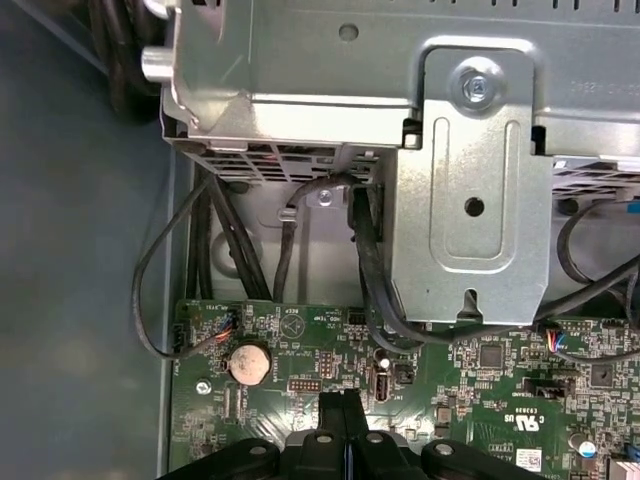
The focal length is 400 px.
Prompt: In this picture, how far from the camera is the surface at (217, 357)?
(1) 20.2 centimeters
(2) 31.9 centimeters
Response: (1) 20.2 centimeters

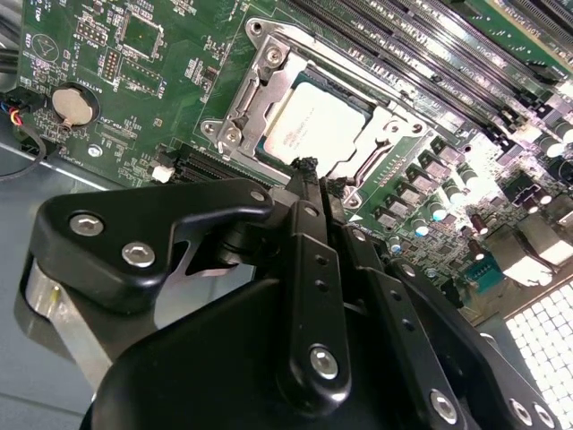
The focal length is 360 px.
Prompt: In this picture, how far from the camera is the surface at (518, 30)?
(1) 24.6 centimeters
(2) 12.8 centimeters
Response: (2) 12.8 centimeters

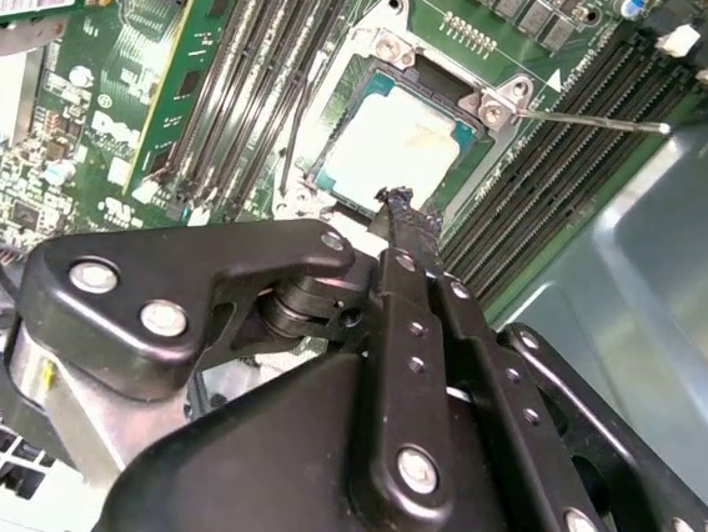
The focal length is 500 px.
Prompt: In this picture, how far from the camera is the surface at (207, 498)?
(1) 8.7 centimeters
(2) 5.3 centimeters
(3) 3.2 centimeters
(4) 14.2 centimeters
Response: (2) 5.3 centimeters

